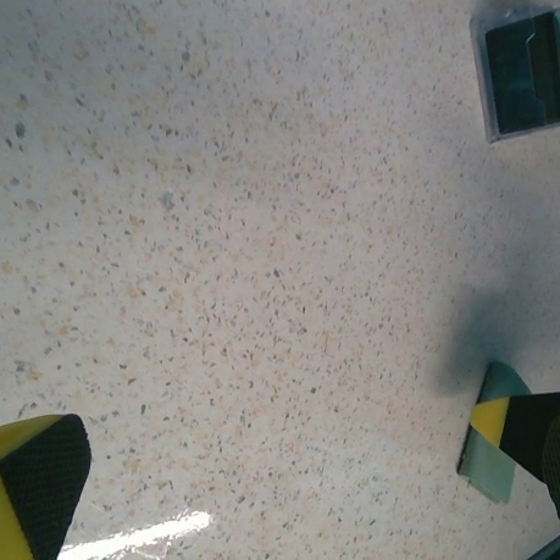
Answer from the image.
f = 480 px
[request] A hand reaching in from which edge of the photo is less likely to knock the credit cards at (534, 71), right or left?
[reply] left
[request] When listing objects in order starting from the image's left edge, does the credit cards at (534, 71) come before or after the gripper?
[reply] after
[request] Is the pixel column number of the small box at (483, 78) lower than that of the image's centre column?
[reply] no
